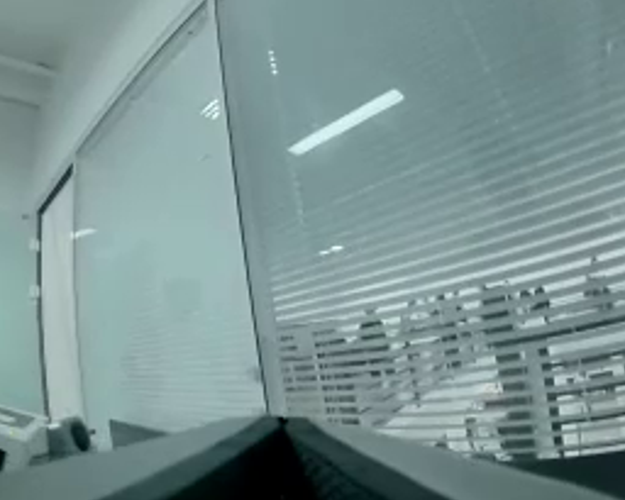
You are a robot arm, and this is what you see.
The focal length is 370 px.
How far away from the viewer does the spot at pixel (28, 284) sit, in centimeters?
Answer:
201 cm
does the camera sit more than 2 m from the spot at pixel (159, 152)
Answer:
No
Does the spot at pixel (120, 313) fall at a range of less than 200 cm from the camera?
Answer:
Yes
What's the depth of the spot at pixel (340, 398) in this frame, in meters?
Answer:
0.66 m
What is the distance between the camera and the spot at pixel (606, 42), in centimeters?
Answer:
42 cm
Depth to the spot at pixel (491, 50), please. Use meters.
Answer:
0.53 m
